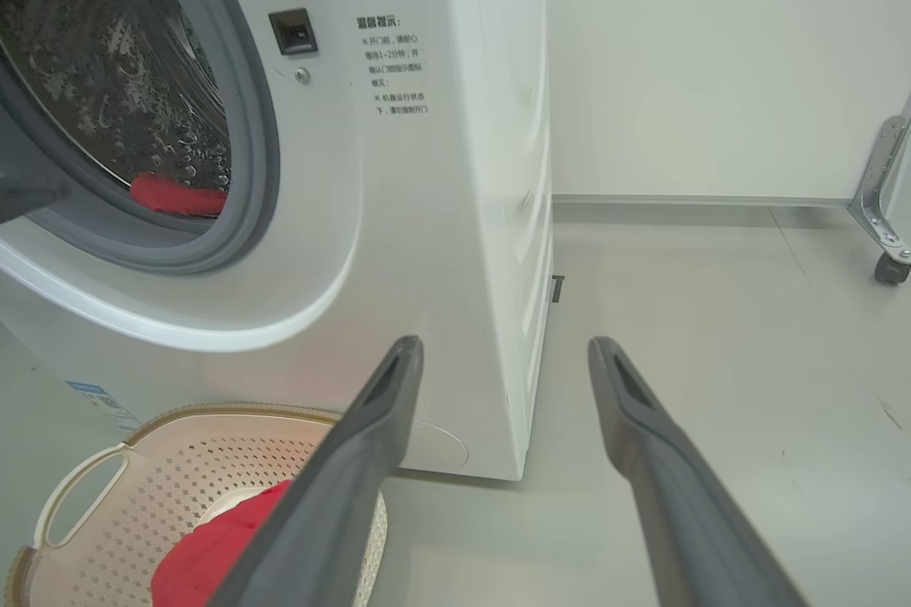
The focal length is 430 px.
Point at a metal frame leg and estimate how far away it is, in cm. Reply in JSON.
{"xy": [901, 257], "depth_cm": 62.6}
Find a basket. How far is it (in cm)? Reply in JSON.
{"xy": [214, 452], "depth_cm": 45.4}
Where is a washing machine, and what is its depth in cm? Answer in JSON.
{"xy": [344, 113], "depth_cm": 22.7}
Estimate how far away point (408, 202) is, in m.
0.244
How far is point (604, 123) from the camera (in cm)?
72.8
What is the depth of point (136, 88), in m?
0.484
